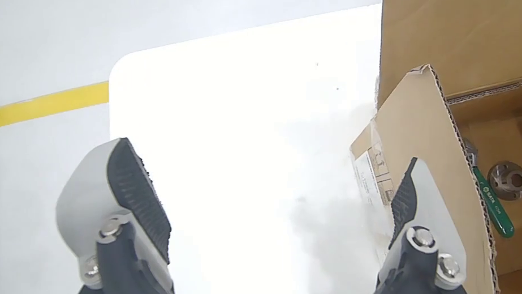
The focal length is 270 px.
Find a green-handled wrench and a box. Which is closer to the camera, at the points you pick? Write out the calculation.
Green-handled wrench: at (498, 216), depth ≈ 36.6 cm
Box: at (513, 52), depth ≈ 23.1 cm
Depths: 23.1 < 36.6
Closer to the camera: box
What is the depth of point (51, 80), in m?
1.226
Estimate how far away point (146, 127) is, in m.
0.450
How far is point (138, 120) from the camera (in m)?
0.454
